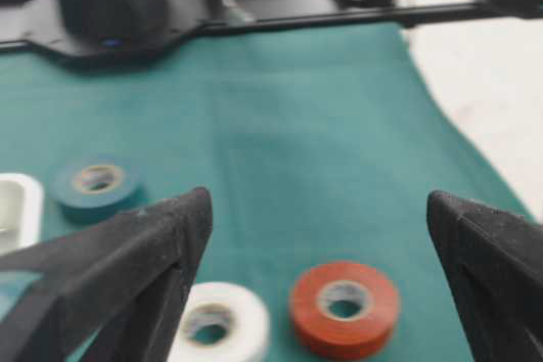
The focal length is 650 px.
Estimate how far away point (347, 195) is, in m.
0.57
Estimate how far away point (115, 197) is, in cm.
53.6
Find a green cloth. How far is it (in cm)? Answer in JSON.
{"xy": [319, 141], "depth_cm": 63.4}
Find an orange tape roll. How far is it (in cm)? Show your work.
Position in the image: (344, 302)
Endpoints: (290, 310), (399, 310)
Size in the image = 399 - 290 = 109 px
True size ~ 7.5 cm
Distance = focal length * true size / size in the image = 650 * 7.5 / 109 = 44.7 cm
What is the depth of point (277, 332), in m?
0.46
